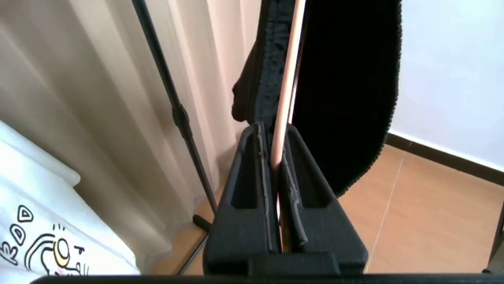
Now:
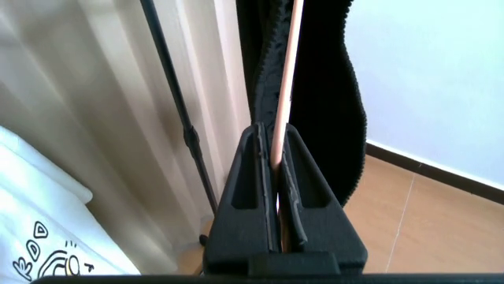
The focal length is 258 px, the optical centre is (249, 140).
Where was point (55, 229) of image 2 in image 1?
[41, 212]
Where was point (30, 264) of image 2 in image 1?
[15, 248]
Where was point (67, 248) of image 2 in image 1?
[55, 231]
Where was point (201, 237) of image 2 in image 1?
[195, 217]
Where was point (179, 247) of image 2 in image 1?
[173, 227]
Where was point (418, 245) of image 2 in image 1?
[406, 221]
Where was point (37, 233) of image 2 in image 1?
[21, 217]
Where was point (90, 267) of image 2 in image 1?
[81, 249]
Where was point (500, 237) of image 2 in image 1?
[482, 211]
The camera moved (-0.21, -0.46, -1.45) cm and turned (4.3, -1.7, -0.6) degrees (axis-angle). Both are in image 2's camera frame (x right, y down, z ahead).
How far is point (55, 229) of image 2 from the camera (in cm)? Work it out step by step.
Same point in image 1: (41, 212)
Lens distortion: small
With the camera's turn undone = (41, 212) rotated by (-4.3, 1.7, 0.6) degrees = (48, 229)
Shift in x = 48 − 55 = -7 px, too small to triangulate
Depth ≈ 48.5 cm
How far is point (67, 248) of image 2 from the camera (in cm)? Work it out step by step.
Same point in image 1: (55, 231)
Lens distortion: small
With the camera's turn undone = (55, 231) rotated by (-4.3, 1.7, 0.6) degrees = (60, 249)
Shift in x = 60 − 67 = -7 px, too small to triangulate
Depth ≈ 50.3 cm
